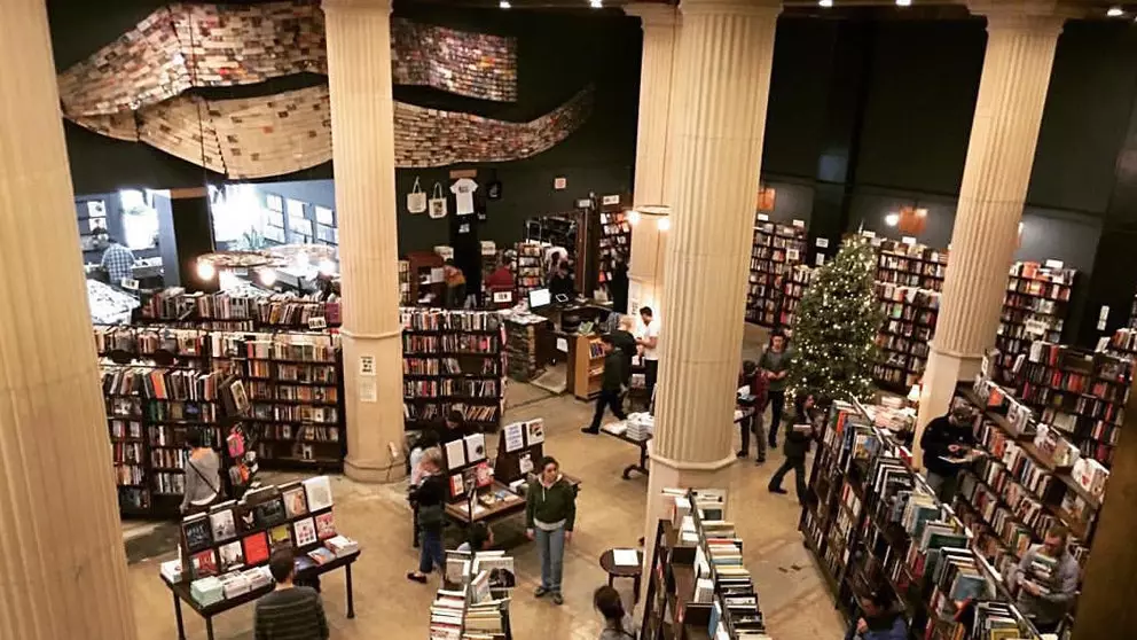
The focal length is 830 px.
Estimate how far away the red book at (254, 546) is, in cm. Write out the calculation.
Endpoints: (253, 533), (258, 564)
True span ≈ 26.8 cm
Apparent span = √((258 - 253)² + (564 - 533)²) = 31 px
Depth = focal length · true span / apparent span = 830 · 26.8 / 31 = 717.5 cm
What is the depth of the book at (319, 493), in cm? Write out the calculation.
Endpoints: (315, 476), (323, 509)
True span ≈ 29.7 cm
Apparent span = √((323 - 315)² + (509 - 476)²) = 34 px
Depth = focal length · true span / apparent span = 830 · 29.7 / 34 = 725.0 cm
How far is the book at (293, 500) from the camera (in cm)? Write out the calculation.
Endpoints: (291, 484), (298, 517)
True span ≈ 29.4 cm
Apparent span = √((298 - 291)² + (517 - 484)²) = 34 px
Depth = focal length · true span / apparent span = 830 · 29.4 / 34 = 717.7 cm
